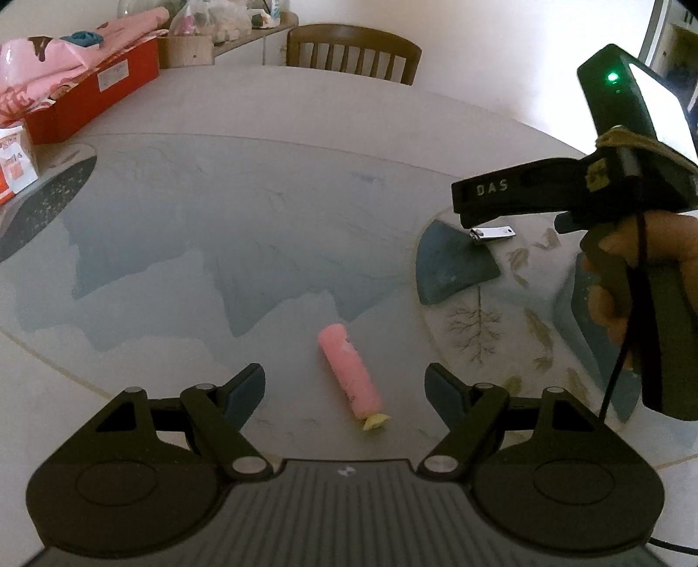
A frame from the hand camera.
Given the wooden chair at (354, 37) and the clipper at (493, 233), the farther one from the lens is the wooden chair.
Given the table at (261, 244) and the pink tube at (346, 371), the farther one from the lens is the table.
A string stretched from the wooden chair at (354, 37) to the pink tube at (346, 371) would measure 1113 millimeters.
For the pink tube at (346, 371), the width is 17 millimeters.
